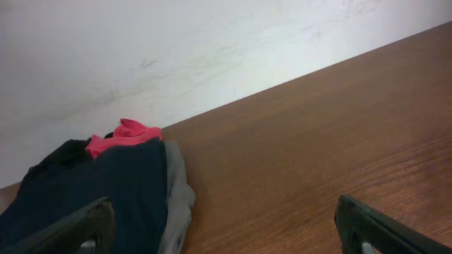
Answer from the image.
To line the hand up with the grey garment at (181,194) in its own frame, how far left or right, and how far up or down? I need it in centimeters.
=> 6.5 centimetres left / 16.0 centimetres down
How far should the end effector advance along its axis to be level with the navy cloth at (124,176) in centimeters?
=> 22.6 centimetres
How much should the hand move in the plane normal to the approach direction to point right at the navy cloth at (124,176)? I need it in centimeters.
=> 16.5 centimetres left / 16.2 centimetres down
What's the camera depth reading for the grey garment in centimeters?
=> 33.2 centimetres
